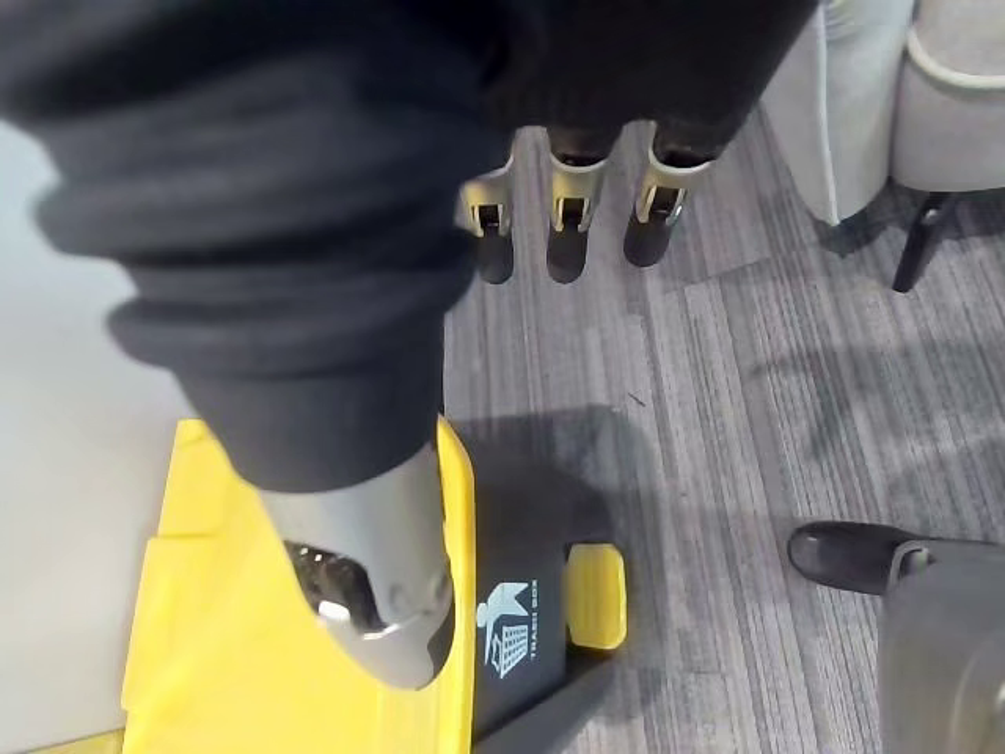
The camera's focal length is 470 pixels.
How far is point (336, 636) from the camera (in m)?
0.069
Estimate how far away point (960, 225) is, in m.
0.534
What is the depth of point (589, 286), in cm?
76.5
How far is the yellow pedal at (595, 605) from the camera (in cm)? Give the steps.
True size ~ 12.2 cm
Edges: (595, 544), (595, 647)
Size in the image = 647 - 544 = 103 px
Distance from the camera = focal length * true size / size in the image = 470 * 12.2 / 103 = 55.7 cm
